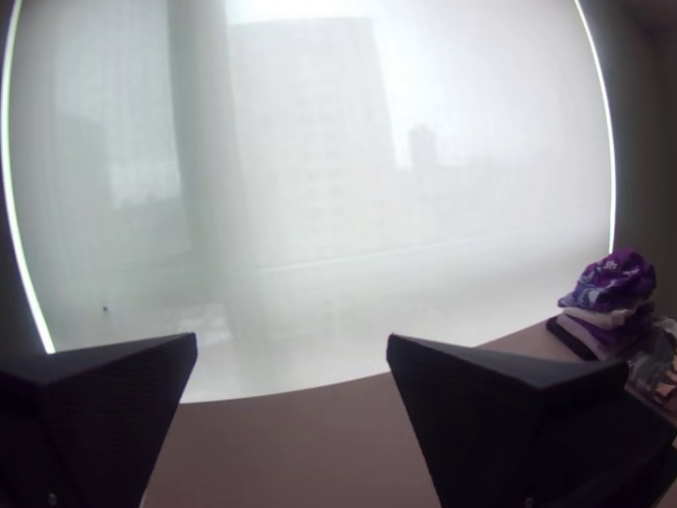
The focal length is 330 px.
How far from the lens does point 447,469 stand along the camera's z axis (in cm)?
7.1

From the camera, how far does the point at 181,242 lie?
59.4 centimetres

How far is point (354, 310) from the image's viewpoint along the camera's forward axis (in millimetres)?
709

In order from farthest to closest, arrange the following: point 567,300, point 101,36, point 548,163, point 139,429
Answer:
point 548,163 > point 567,300 > point 101,36 > point 139,429

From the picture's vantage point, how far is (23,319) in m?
0.493

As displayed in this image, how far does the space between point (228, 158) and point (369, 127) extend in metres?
0.292

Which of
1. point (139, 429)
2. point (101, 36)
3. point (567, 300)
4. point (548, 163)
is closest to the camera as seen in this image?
point (139, 429)

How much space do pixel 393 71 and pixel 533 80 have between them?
470mm

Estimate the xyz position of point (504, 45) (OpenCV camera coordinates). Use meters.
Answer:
(0.481, -0.563, 0.671)

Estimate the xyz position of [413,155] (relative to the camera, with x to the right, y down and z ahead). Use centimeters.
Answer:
(16.7, -21.2, 67.2)

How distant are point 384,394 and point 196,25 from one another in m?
0.826

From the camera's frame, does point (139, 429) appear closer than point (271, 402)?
Yes

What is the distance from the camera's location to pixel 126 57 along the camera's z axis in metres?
0.479

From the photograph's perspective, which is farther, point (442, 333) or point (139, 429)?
point (442, 333)

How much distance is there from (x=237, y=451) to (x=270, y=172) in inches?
20.06

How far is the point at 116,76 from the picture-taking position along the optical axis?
48.3 centimetres

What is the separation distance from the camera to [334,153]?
633 millimetres

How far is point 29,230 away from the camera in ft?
1.614

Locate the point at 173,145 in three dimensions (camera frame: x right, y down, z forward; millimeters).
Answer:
(-317, -218, 552)

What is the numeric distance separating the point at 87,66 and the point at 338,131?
22.84 inches

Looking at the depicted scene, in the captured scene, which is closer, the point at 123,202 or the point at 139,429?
the point at 139,429

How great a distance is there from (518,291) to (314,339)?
592 mm

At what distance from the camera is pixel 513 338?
68.0cm
